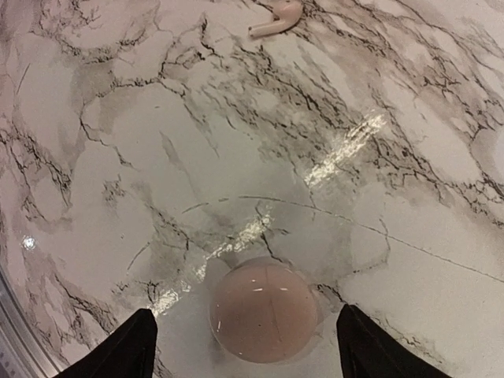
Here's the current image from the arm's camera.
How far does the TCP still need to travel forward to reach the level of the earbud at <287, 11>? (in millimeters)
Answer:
85 millimeters
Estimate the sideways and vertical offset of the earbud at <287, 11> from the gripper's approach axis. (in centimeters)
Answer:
Right by 2.1 centimeters and up by 11.7 centimeters
